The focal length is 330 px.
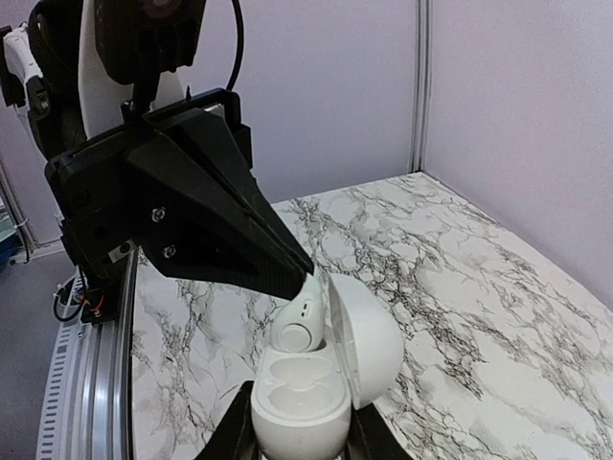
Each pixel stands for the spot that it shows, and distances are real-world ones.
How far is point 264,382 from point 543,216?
25.42 inches

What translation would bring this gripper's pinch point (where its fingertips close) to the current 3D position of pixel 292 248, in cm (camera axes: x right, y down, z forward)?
(-0.3, -4.5, 1.7)

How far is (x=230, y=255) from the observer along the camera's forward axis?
130 millimetres

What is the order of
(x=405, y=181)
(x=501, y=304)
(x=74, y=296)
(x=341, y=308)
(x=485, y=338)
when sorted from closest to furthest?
(x=341, y=308) < (x=485, y=338) < (x=501, y=304) < (x=74, y=296) < (x=405, y=181)

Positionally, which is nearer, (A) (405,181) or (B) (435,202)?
(B) (435,202)

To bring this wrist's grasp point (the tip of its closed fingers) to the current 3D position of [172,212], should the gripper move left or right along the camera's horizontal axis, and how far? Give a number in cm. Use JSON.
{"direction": "left", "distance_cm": 5.1}

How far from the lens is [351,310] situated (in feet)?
0.265

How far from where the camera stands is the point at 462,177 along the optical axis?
71.8 cm

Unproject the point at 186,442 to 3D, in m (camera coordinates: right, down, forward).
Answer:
(-0.119, 0.229, 0.289)

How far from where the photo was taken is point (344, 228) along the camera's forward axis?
0.620 meters

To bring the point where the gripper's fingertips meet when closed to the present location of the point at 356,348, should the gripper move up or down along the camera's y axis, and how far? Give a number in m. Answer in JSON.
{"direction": "up", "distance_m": 0.025}

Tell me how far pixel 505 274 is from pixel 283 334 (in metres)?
0.517

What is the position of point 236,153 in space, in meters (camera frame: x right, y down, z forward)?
(-0.024, -0.029, 0.124)

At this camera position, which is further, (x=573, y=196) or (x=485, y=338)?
(x=573, y=196)

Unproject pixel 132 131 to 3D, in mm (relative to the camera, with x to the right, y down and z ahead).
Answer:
(-68, -39, 120)

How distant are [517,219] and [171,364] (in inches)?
26.42

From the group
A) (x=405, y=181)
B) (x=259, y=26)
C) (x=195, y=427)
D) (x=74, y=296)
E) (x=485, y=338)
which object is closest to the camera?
(x=195, y=427)

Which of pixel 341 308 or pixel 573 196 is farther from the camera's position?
pixel 573 196

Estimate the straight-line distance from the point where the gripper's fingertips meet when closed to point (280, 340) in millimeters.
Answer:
19

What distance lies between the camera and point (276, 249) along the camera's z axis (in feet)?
0.356

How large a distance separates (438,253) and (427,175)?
335 millimetres

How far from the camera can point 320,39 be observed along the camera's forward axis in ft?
2.078

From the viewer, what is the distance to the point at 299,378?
7.7 cm

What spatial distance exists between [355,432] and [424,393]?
32.1 centimetres

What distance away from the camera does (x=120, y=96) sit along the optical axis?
4.66 inches

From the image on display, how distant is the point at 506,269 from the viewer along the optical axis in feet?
1.584

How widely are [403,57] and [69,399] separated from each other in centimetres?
94.3
